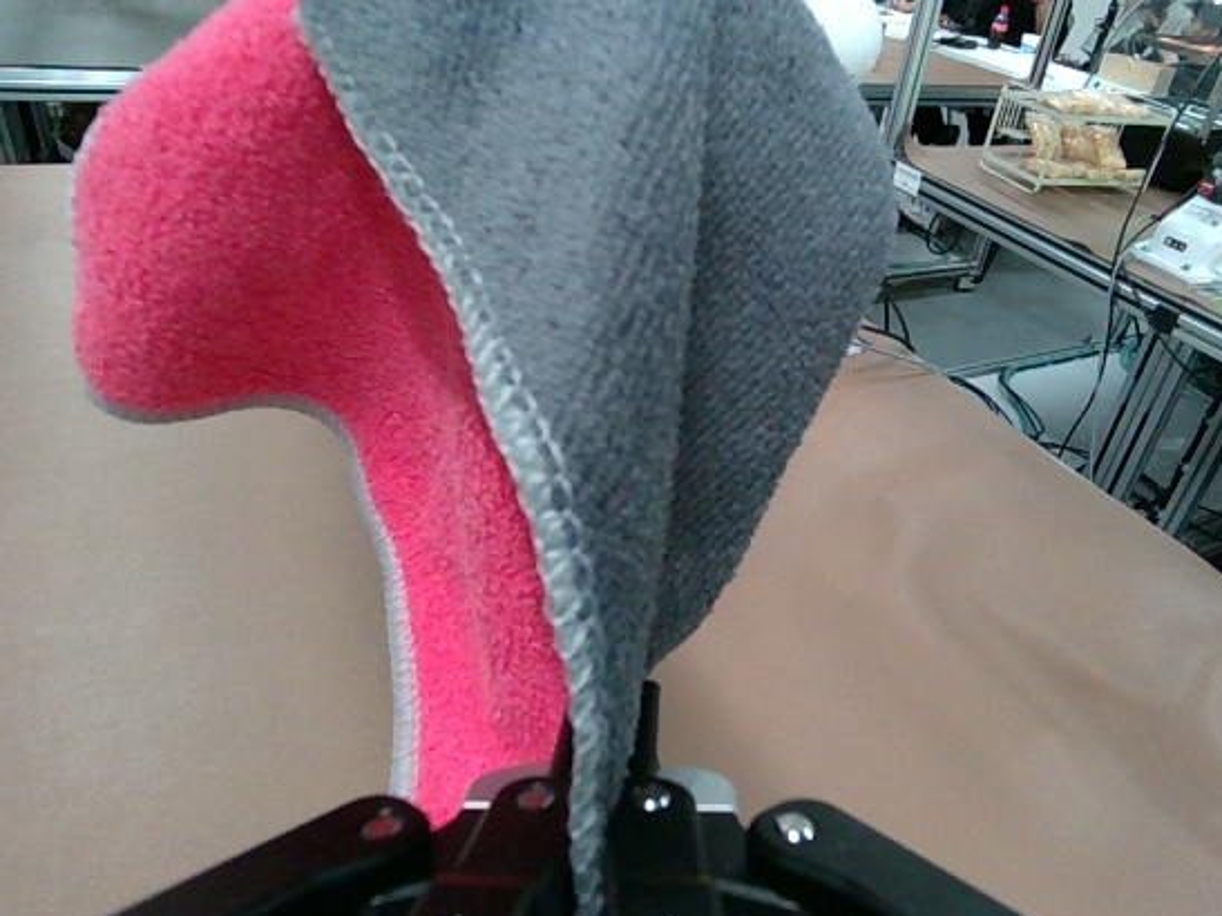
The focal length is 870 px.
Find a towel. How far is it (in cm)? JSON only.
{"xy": [550, 304], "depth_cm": 11.7}
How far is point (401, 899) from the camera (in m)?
0.104
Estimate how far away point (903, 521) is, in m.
0.750
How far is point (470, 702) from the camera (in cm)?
16.4
